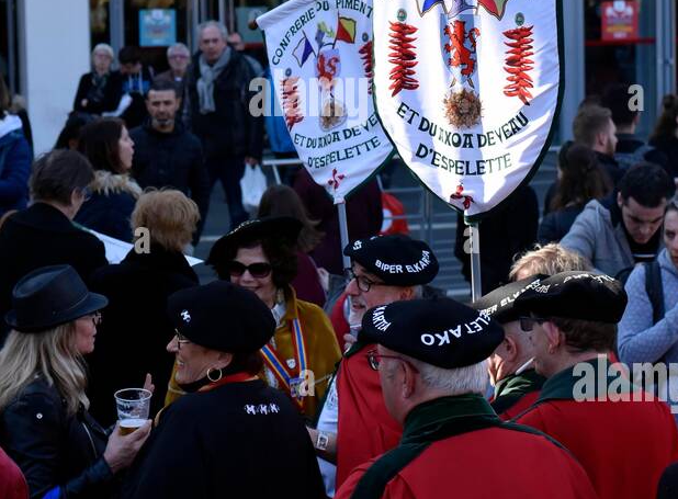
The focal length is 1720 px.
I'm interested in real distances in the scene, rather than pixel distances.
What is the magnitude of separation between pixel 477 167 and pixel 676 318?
0.97 m

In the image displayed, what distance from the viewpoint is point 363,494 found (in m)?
3.97

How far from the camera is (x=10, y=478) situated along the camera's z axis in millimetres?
4618

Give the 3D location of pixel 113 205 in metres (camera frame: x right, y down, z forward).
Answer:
(-1.20, -0.23, 9.15)

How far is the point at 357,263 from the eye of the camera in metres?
5.92

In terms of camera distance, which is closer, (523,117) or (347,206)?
(523,117)

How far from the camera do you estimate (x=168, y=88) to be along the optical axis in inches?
445

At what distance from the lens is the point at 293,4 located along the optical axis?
8659 millimetres

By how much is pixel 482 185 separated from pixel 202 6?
1413cm

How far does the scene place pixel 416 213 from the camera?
52.4ft

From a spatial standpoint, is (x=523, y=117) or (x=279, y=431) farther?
(x=523, y=117)

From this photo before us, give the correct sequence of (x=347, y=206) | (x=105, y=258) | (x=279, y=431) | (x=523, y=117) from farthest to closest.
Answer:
(x=347, y=206) > (x=105, y=258) > (x=523, y=117) > (x=279, y=431)

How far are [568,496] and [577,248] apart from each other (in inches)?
157

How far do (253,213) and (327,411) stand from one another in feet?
26.0

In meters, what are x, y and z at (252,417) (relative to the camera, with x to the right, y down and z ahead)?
(-0.24, 0.46, 4.78)

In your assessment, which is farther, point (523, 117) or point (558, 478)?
point (523, 117)

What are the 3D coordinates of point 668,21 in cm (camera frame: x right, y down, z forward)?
(386, -267, 2009)

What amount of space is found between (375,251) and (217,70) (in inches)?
326

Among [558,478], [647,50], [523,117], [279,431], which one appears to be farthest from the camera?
[647,50]

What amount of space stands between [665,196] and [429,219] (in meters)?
5.43

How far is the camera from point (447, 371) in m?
4.08

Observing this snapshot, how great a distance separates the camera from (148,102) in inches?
439

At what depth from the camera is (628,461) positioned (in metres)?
4.76
